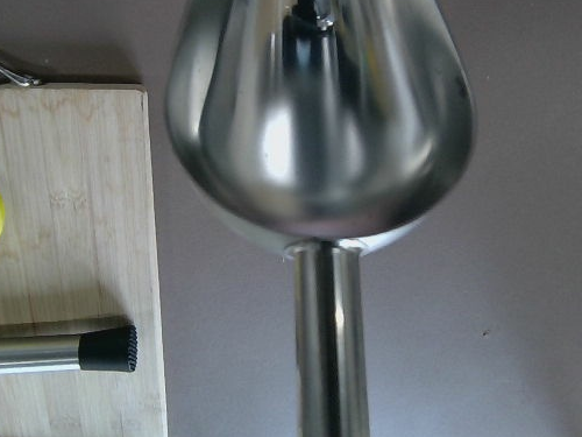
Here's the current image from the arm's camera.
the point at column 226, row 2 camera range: 11.7 cm
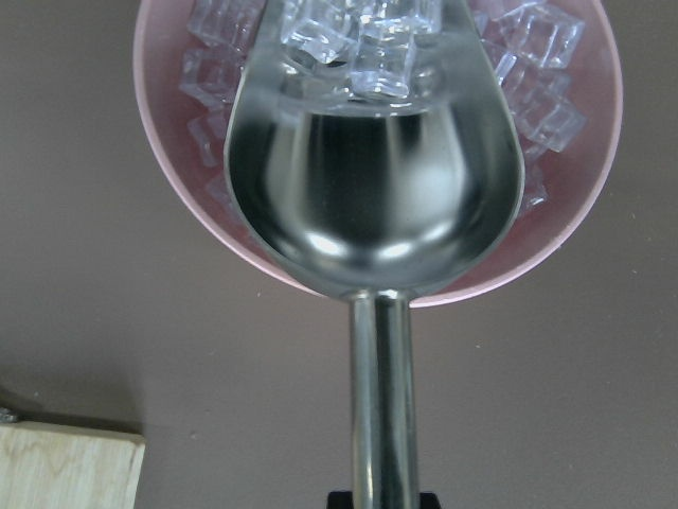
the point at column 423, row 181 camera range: 11.3 cm
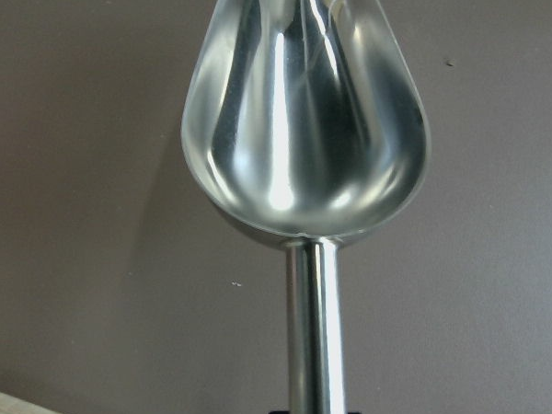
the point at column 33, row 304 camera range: 23.1 cm
